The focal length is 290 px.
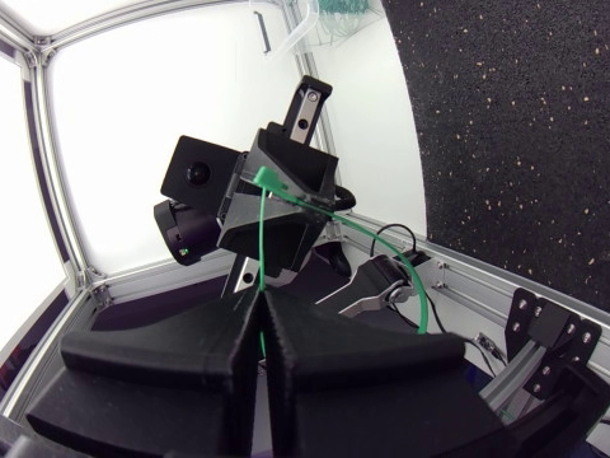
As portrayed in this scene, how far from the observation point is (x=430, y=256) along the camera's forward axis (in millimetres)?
494

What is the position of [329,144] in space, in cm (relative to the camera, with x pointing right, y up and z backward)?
(7.3, 23.5, -78.3)

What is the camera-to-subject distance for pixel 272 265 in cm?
16.1

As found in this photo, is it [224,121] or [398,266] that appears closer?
[398,266]

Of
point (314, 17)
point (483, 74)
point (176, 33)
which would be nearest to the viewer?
point (483, 74)

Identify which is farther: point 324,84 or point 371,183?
point 371,183

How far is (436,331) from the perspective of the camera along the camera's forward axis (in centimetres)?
57.2

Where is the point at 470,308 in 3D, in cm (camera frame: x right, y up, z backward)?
(28.6, -13.6, -42.1)

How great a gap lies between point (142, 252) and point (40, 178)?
358 mm

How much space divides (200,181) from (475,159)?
14.92 inches

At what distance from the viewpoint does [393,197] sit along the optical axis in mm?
606

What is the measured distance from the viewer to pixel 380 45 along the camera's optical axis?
0.458 metres

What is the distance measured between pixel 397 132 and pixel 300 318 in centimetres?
53.3

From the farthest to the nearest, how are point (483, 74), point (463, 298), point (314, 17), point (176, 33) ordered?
point (176, 33) > point (463, 298) > point (314, 17) > point (483, 74)

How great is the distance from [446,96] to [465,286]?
0.991 ft

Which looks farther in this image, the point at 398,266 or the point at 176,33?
the point at 176,33

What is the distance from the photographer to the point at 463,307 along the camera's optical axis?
1.561ft

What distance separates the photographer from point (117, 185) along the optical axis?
0.628 meters

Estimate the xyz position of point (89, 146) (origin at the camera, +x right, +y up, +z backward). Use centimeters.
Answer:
(-55.3, 21.1, -57.4)

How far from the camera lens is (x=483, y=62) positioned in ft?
0.923

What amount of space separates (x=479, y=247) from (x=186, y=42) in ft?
2.677

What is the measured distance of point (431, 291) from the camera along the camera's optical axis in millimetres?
559

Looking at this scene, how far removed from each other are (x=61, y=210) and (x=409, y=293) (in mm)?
821
